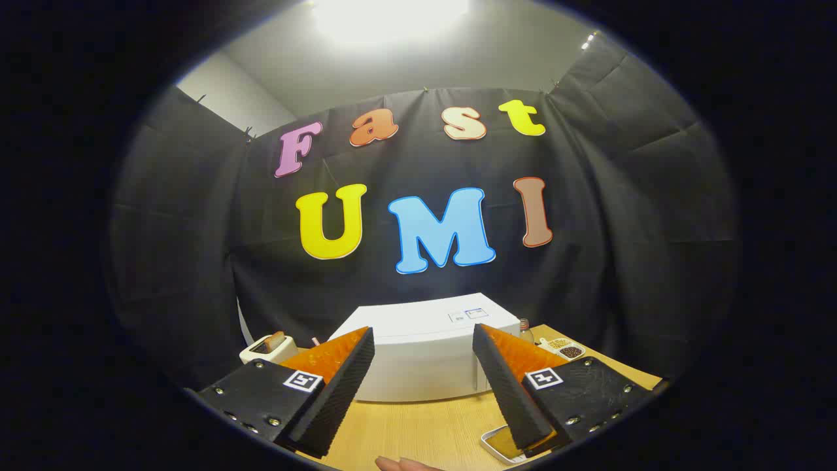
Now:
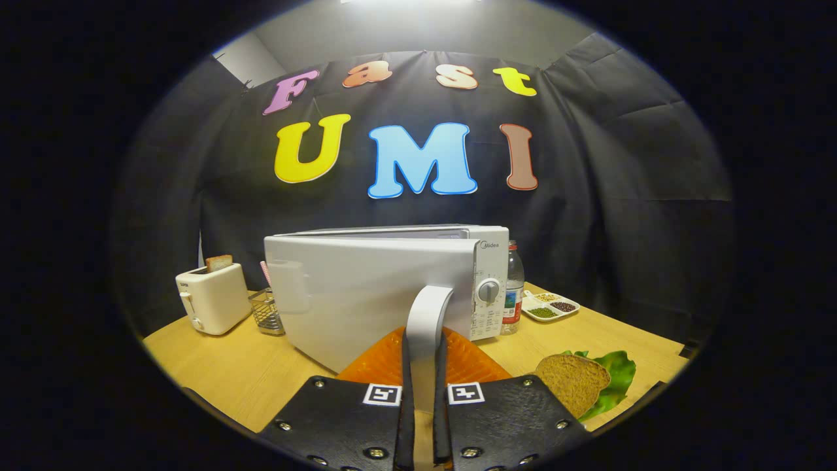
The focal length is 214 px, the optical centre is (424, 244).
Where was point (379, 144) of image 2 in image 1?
[400, 219]
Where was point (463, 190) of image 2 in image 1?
[483, 259]
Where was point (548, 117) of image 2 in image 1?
[558, 155]
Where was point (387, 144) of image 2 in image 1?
[407, 219]
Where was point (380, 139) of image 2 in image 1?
[400, 213]
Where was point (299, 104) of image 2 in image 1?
[310, 167]
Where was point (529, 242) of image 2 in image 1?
[545, 292]
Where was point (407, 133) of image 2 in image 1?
[424, 205]
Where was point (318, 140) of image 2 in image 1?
[339, 215]
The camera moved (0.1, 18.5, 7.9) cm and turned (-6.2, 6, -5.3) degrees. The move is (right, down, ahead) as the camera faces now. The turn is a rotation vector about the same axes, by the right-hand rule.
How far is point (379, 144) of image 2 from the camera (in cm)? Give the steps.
Match in image 1: (400, 219)
Lens distortion: too large to triangulate
Estimated depth ≈ 63.1 cm
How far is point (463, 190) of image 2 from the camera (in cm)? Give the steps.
Match in image 1: (483, 259)
Lens distortion: too large to triangulate
Estimated depth ≈ 65.6 cm
